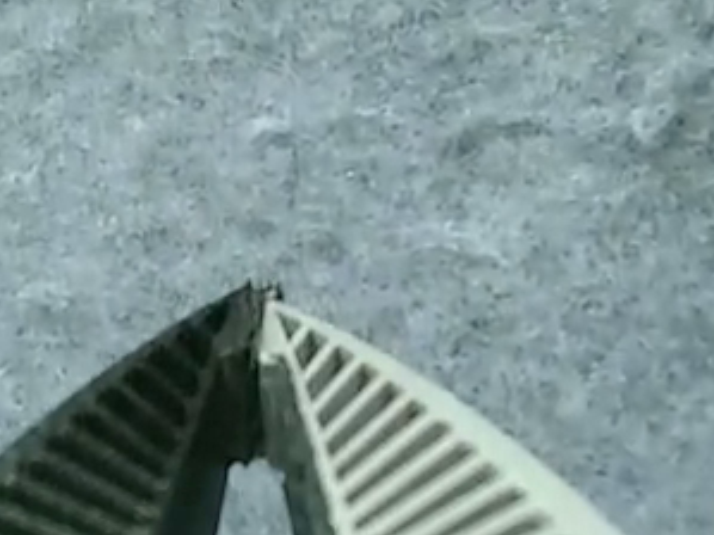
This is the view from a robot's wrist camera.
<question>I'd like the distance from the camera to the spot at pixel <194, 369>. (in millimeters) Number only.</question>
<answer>114</answer>
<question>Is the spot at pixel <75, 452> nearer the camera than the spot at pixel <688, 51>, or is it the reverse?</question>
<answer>spot at pixel <75, 452></answer>
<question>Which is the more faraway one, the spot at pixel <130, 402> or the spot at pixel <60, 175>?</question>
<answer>spot at pixel <60, 175></answer>
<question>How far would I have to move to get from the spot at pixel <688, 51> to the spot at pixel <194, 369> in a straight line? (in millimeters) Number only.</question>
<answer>86</answer>
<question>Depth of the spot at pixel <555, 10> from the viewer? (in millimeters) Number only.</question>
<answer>156</answer>
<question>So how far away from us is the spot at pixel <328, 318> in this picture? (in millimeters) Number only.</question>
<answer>158</answer>
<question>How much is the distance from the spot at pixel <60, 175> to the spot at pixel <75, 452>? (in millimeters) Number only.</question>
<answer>79</answer>
